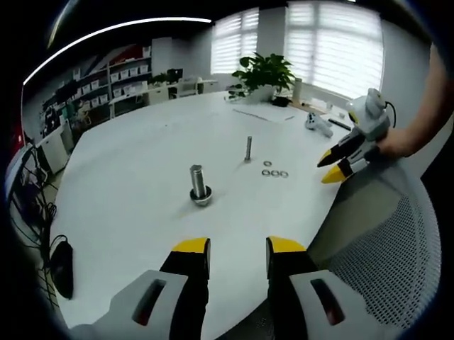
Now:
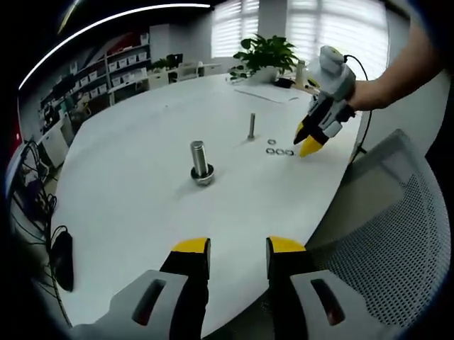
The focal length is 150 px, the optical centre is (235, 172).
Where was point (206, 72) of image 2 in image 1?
[205, 88]
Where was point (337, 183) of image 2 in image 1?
[330, 201]
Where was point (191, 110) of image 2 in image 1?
[190, 129]
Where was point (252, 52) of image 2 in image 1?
[251, 70]
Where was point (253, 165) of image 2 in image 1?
[249, 187]
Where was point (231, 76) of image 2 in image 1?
[230, 95]
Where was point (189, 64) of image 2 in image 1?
[188, 80]
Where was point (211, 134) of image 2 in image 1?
[209, 156]
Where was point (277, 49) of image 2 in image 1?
[274, 67]
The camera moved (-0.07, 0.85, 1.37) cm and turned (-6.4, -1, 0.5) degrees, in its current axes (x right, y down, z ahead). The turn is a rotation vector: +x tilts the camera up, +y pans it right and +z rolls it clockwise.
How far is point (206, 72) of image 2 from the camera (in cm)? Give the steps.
Same point in image 1: (205, 88)
Lens distortion: too large to triangulate
Depth ≈ 254.2 cm
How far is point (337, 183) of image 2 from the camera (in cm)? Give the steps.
Same point in image 1: (330, 201)
Lens distortion: too large to triangulate
Depth ≈ 23.3 cm
